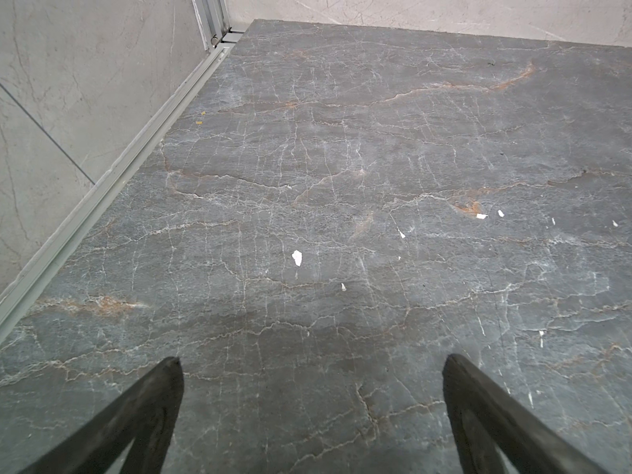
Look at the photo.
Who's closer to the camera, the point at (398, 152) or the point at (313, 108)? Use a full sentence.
Of the point at (313, 108) and the point at (398, 152), the one nearer the lens is the point at (398, 152).
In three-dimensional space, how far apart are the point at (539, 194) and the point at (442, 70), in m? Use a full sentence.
Going straight from the point at (539, 194) to the point at (442, 70) covers 0.167 meters.
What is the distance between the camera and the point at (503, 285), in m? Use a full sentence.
The point at (503, 285) has a depth from the camera of 0.159 meters.
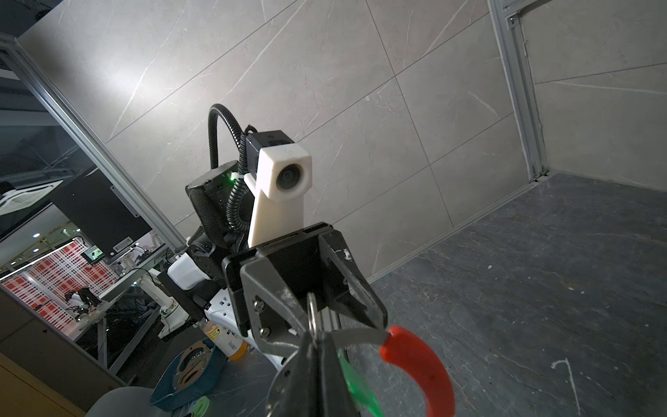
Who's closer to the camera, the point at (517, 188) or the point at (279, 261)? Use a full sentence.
Of the point at (279, 261) and the point at (517, 188), the one nearer the lens is the point at (279, 261).
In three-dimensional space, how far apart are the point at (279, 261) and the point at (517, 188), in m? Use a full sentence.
Going straight from the point at (279, 261) to the point at (517, 188) covers 0.862 meters.
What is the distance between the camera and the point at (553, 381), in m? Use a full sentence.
The point at (553, 381) has a depth from the camera of 0.335 meters.
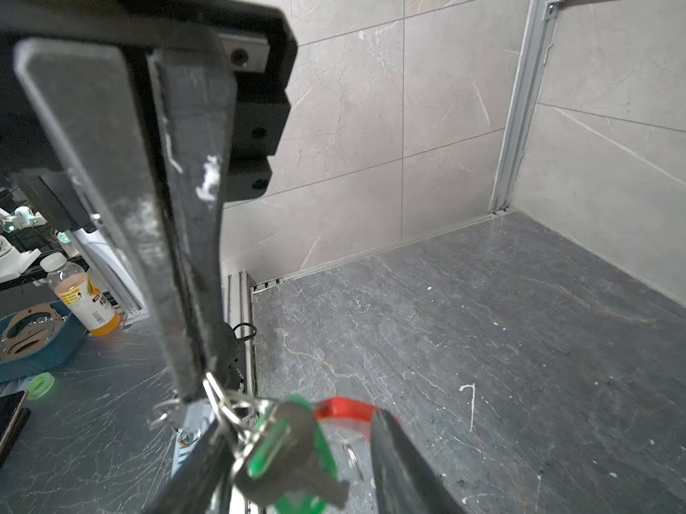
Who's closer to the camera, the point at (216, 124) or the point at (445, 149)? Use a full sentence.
Of the point at (445, 149) and the point at (216, 124), the one nearer the lens is the point at (216, 124).
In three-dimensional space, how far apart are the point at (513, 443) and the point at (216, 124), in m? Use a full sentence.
Going straight from the point at (513, 443) to the point at (216, 124) covers 0.493 meters.
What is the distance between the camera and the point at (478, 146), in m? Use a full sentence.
The point at (478, 146) has a depth from the camera of 0.772 meters.
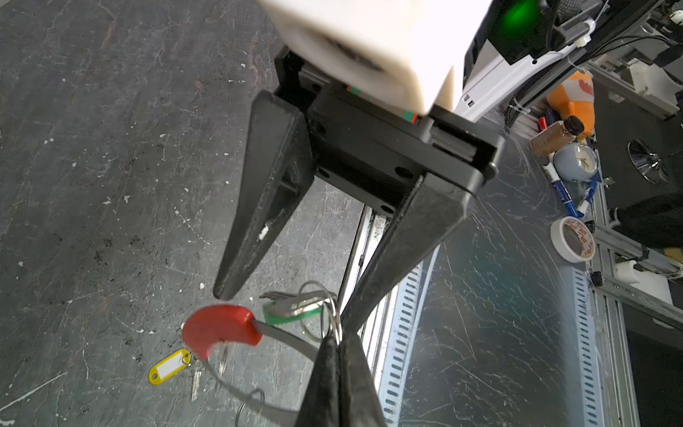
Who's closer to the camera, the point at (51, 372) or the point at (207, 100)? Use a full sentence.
Of the point at (207, 100) and the point at (51, 372), the one nearer the lens is the point at (51, 372).
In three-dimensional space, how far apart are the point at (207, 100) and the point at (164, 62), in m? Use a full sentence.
Going straight from the point at (207, 100) to the point at (164, 62) covers 0.109 meters.
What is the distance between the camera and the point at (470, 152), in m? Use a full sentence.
The point at (470, 152) has a depth from the camera of 0.117 meters.
